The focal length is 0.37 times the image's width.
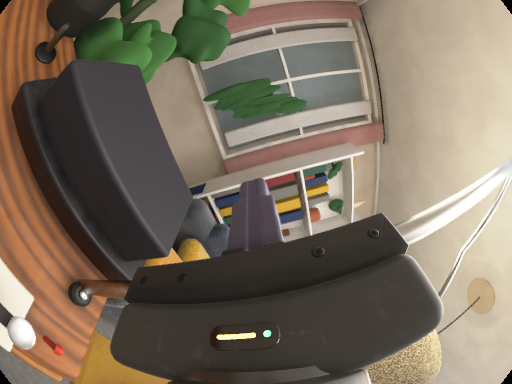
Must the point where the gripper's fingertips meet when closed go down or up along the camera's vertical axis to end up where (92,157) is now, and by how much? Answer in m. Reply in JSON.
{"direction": "up", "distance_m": 0.046}

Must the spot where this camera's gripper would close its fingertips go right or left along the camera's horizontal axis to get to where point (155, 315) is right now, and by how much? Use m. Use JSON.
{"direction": "left", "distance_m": 0.033}

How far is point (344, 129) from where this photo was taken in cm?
202.3

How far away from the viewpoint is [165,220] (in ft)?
0.99

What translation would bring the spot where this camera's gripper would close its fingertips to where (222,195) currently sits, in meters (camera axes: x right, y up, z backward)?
(-0.360, -0.039, -1.846)

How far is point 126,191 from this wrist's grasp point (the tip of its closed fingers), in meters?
0.19

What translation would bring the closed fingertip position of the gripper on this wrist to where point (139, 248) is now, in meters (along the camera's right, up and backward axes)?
(-0.198, -0.098, -0.115)

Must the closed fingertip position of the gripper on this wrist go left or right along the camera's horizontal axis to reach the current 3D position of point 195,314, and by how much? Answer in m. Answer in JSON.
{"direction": "left", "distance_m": 0.018}

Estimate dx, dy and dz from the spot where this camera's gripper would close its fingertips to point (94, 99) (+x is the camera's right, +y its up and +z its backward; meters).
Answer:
(-0.221, 0.126, -0.014)

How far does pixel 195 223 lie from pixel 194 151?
52.96 inches

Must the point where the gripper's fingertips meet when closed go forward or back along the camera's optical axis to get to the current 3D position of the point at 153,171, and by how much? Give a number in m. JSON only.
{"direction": "forward", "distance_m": 0.147}

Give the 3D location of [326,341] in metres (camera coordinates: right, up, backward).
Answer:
(0.016, -0.035, -0.032)

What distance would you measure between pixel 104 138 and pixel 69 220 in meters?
0.17

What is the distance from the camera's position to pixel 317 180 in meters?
1.96

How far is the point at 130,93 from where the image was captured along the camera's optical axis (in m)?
0.25

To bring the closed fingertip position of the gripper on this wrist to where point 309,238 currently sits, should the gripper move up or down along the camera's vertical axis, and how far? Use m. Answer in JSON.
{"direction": "down", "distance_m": 0.018}

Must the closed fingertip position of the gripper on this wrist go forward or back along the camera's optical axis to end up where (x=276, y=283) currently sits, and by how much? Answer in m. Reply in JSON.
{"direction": "back", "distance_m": 0.101}

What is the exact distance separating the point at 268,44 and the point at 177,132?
4.993ft

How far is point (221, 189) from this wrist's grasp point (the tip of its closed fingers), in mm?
1795

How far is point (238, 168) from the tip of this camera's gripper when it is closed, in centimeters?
209.2
